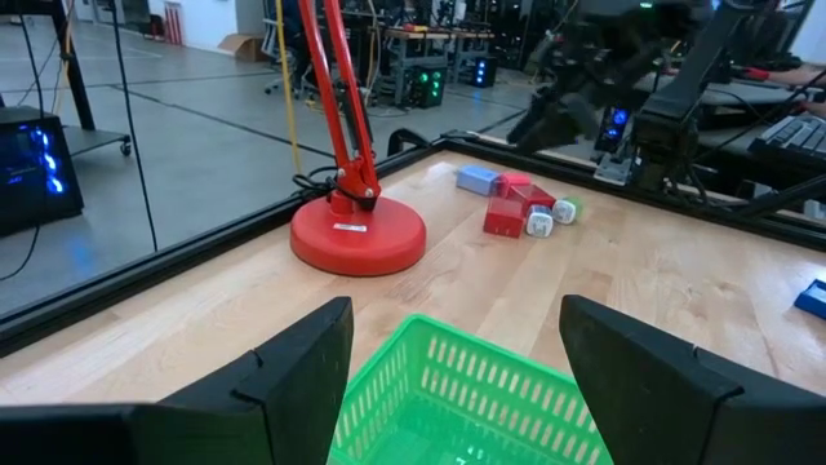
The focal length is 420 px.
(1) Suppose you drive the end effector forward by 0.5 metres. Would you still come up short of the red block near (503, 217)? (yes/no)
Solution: no
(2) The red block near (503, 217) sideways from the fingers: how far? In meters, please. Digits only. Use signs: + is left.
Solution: -0.094
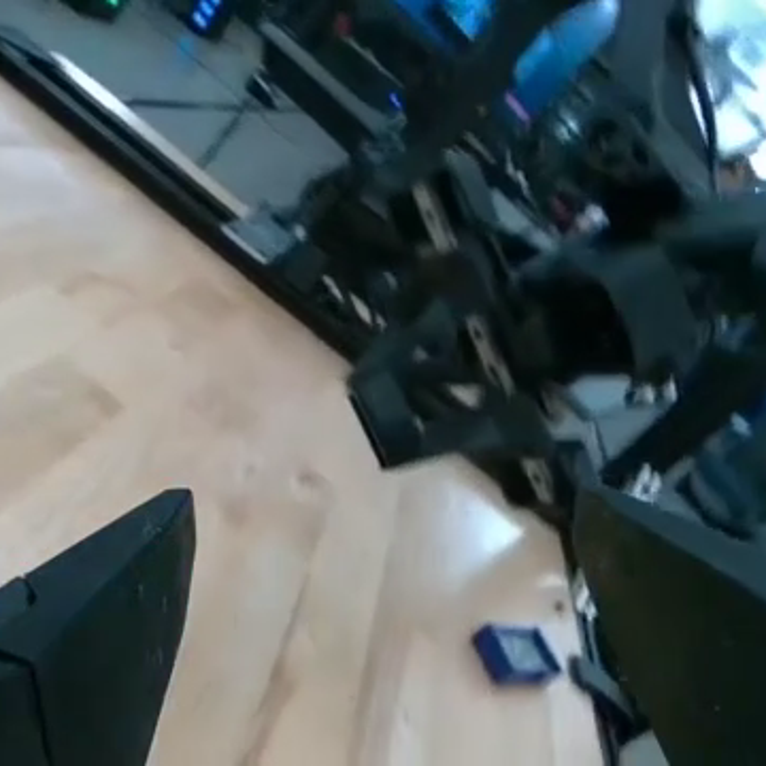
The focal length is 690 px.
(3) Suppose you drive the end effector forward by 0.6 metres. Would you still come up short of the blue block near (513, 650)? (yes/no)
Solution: no
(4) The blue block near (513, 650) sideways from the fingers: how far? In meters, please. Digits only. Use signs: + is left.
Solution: -0.114
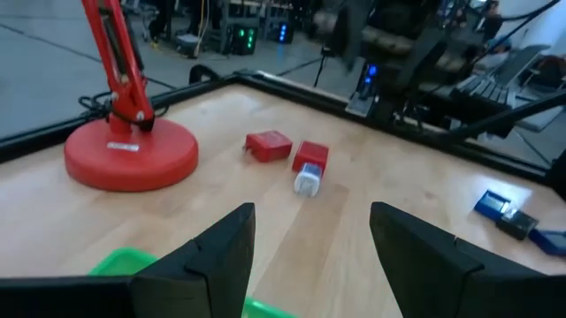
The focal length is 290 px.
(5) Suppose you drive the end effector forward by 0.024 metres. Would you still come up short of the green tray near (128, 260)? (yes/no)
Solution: yes
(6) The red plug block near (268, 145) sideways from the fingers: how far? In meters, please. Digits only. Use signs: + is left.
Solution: 0.035
